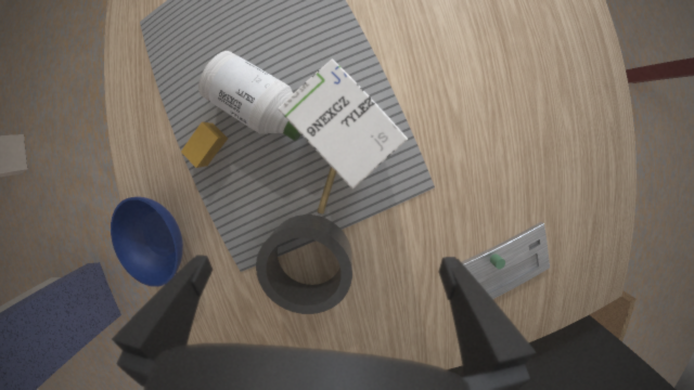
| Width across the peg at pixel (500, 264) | 13 mm |
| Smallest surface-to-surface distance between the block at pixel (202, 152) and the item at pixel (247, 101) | 23 mm |
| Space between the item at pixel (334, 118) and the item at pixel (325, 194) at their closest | 11 mm |
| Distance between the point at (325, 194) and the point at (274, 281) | 109 mm |
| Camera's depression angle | 80 degrees |
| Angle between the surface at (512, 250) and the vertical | 90 degrees |
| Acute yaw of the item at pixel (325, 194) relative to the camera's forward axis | 14 degrees |
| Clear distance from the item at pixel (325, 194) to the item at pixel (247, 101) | 45 mm |
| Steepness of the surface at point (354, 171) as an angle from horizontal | 0 degrees |
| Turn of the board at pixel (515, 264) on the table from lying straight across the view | 22 degrees |
